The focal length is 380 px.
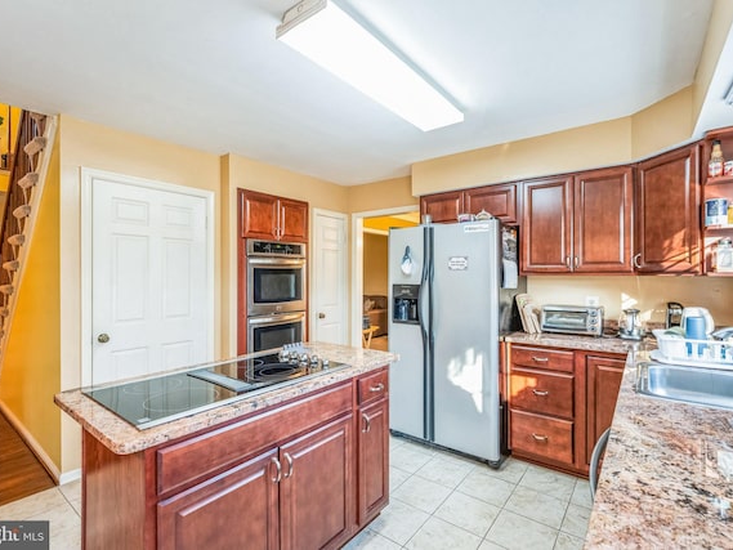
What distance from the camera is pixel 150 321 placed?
9.73 ft

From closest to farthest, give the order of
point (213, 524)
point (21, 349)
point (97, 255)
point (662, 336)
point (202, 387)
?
point (213, 524), point (202, 387), point (662, 336), point (97, 255), point (21, 349)

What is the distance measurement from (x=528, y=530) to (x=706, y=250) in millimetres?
1885

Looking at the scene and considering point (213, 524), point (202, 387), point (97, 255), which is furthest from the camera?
point (97, 255)

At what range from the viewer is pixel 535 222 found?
3.00 metres

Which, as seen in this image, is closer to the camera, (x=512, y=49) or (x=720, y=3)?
(x=720, y=3)

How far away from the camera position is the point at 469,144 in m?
3.14

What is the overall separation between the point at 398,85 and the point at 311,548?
2260 millimetres

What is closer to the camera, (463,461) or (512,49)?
(512,49)

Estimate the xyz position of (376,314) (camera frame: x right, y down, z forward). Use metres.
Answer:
(0.22, 0.82, 7.81)

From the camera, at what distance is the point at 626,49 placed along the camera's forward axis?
1819 mm

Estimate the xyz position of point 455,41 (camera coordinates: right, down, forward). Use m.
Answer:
(0.42, -1.09, 1.78)

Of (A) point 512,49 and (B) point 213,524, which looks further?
(A) point 512,49

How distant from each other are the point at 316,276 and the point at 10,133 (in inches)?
161

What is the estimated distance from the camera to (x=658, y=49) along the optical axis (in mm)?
1807

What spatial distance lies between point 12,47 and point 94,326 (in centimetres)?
168

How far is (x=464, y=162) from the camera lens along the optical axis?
331 cm

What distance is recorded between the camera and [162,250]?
9.99 feet

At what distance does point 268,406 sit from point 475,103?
2120 millimetres

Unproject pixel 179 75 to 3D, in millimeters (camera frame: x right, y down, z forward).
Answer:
(-1010, -1082, 2085)

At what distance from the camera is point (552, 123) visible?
8.84 feet

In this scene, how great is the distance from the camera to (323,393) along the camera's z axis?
1.72m

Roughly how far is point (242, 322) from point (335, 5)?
2.62 m
